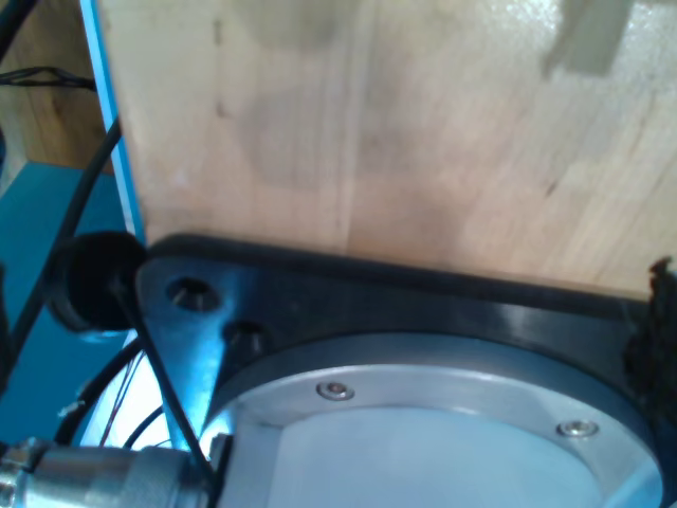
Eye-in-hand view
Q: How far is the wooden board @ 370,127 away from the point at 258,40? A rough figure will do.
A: roughly 0.02 meters
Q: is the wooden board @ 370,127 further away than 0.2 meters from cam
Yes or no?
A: no
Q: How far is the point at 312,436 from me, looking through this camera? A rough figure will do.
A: roughly 0.14 meters
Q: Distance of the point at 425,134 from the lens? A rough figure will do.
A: roughly 0.10 meters
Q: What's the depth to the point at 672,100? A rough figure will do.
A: roughly 0.09 meters
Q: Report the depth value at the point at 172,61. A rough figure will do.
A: roughly 0.10 meters
